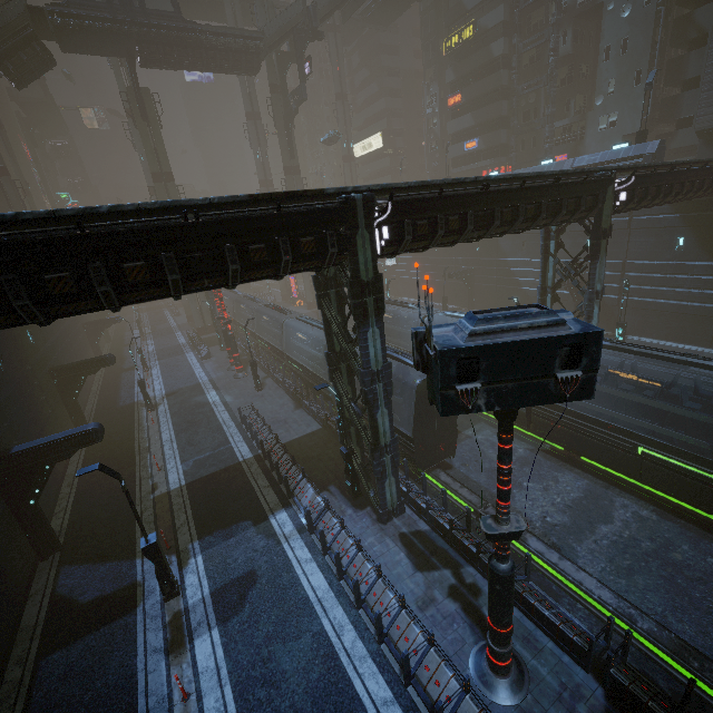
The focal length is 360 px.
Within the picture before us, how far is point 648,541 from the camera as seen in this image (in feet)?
43.6

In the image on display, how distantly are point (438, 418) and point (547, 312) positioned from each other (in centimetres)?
1129

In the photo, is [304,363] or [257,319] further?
[257,319]

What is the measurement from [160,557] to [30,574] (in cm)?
706

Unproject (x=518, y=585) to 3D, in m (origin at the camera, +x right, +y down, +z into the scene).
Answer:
(4.82, 6.80, 10.59)

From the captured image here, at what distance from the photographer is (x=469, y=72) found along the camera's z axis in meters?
45.0

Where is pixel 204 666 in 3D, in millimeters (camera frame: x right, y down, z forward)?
(-4366, 8907, 10234)

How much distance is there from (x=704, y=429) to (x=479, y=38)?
164ft

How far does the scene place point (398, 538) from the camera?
44.3 ft

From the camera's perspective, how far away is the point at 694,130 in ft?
99.9

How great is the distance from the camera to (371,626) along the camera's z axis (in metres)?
10.7

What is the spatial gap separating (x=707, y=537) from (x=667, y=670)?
6.07 metres

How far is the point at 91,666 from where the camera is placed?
10.6m

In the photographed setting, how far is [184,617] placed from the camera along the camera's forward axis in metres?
11.6

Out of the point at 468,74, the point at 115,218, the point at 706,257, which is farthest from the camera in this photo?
the point at 468,74

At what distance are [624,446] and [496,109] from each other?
44355 millimetres

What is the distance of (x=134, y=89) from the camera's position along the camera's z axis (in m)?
36.6

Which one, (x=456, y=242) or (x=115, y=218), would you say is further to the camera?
(x=456, y=242)

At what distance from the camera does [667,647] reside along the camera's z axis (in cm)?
961

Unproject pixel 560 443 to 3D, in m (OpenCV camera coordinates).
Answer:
(10.06, 4.30, 17.55)

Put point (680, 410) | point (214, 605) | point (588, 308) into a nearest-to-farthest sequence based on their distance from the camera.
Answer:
point (214, 605)
point (680, 410)
point (588, 308)

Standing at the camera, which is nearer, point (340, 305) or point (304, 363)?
point (340, 305)

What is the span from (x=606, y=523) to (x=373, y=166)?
2760 inches
